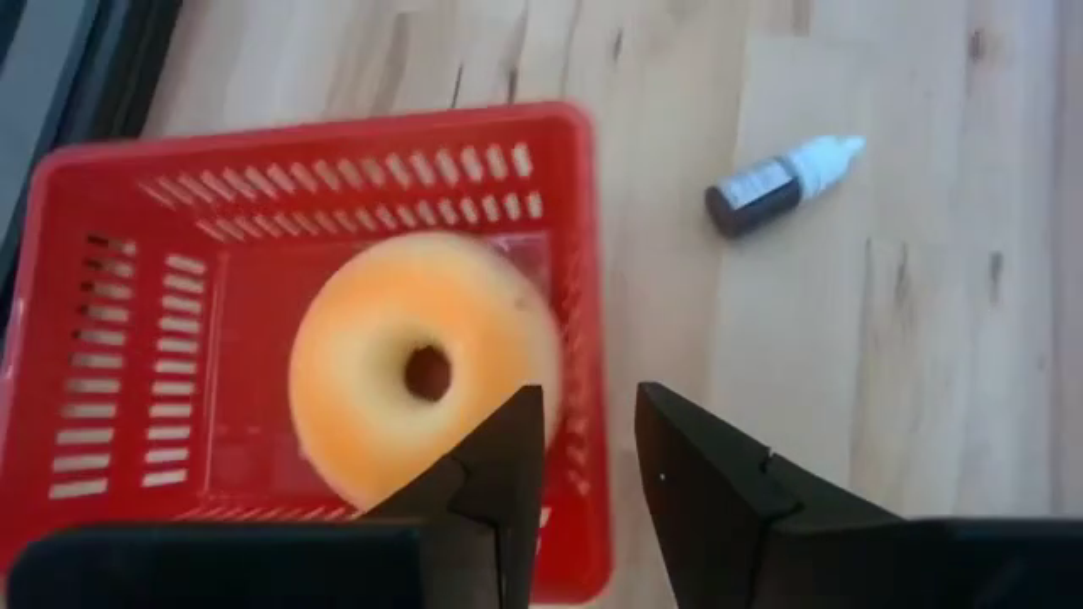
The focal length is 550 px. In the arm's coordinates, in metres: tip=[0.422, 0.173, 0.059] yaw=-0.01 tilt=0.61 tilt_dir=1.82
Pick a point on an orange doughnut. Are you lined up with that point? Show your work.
Orange doughnut: at (427, 293)
Where the gripper would land, going straight down: (598, 407)
Error right in the image ≈ -0.048 m
Error up in the image ≈ 0.034 m
Image right, in the arm's axes = (cos(yaw), sin(yaw)) = (cos(-0.01), sin(-0.01)) = (1.000, -0.010)
Image up, in the arm's axes = (-sin(yaw), cos(yaw)) = (0.010, 1.000)
Move = error right × image right + error up × image up = -0.048 × (1.000, -0.010) + 0.034 × (0.010, 1.000) = (-0.048, 0.034) m
Goal = tip + move = (0.422, 0.173) + (-0.048, 0.034) = (0.374, 0.207) m
Length of the move = √((-0.048)² + 0.034²) = 0.059 m
Lined up (within 0.02 m)? 0.059 ≥ 0.02, so no
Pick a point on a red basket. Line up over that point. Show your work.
Red basket: at (193, 234)
Where the gripper would land, going straight down: (598, 407)
Error right in the image ≈ -0.133 m
Error up in the image ≈ 0.059 m
Image right, in the arm's axes = (cos(yaw), sin(yaw)) = (cos(-0.01), sin(-0.01)) = (1.000, -0.010)
Image up, in the arm's axes = (-sin(yaw), cos(yaw)) = (0.010, 1.000)
Move = error right × image right + error up × image up = -0.133 × (1.000, -0.010) + 0.059 × (0.010, 1.000) = (-0.132, 0.060) m
Goal = tip + move = (0.422, 0.173) + (-0.132, 0.060) = (0.290, 0.233) m
Length of the move = √((-0.132)² + 0.060²) = 0.145 m
Lined up before the move (within 0.02 m)? 0.145 ≥ 0.02, so no
